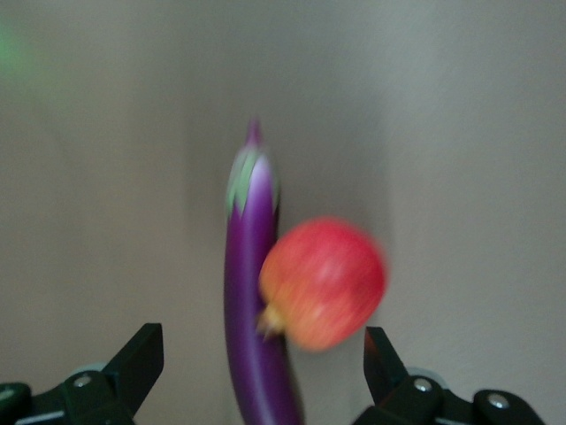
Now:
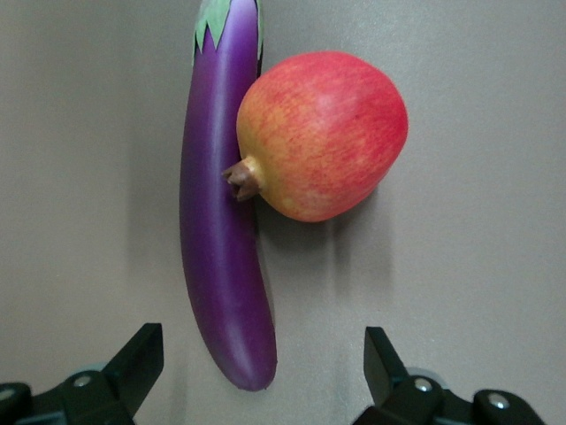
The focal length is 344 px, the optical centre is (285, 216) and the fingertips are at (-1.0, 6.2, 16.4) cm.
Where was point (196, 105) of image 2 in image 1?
[231, 259]
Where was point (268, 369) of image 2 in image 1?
out of view
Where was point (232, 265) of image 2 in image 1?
[264, 377]
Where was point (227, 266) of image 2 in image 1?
[261, 379]
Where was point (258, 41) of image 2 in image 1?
[273, 200]
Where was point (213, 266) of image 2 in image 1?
[251, 380]
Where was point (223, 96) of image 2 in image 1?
[249, 253]
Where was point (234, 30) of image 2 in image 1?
[254, 198]
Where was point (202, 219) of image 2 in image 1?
[241, 347]
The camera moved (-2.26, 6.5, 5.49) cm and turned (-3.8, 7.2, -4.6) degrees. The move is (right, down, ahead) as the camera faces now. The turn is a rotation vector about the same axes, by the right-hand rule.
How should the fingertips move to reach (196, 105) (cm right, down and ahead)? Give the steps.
Match in image 1: (231, 259)
Lens distortion: small
With the camera's turn undone = (231, 259) rotated by (3.8, -7.2, 4.6) degrees = (184, 231)
Parallax in y = 231 − 105 = 126 px
Pixels from centre = 231 − 216 = 15 px
Depth = (focal length × move down − pixels from centre × move ahead) / parallax = (344 × 6.5 − 15 × 5.49) / 126 = (2236 − 82.35) / 126 = 2153.65 / 126 = 17.1 cm
Right of the camera = (x − centre x) × depth / focal length = (196 − 285) × 17.1 / 344 = -4.4 cm
Down from the camera = (y − centre y) × depth / focal length = (105 − 216) × 17.1 / 344 = -5.5 cm
Offset = (right, down, depth) − fingertips = (-4.4, -5.5, 17.1) − (-1.0, 6.2, 16.4) = (-3.4, -11.7, 0.7) cm
Between the fingers? no
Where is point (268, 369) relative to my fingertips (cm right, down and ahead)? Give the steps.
Match in image 1: out of view, so can't triangulate
Depth by eye ≈ 17.9 cm
Right of the camera = (x − centre x) × depth / focal length = (268 − 285) × 17.9 / 344 = -0.9 cm
Down from the camera = (y − centre y) × depth / focal length = (369 − 216) × 17.9 / 344 = 8.0 cm
Offset = (right, down, depth) − fingertips = (-0.9, 8.0, 17.9) − (-1.0, 6.2, 16.4) = (0.1, 1.8, 1.5) cm
Between the fingers? no
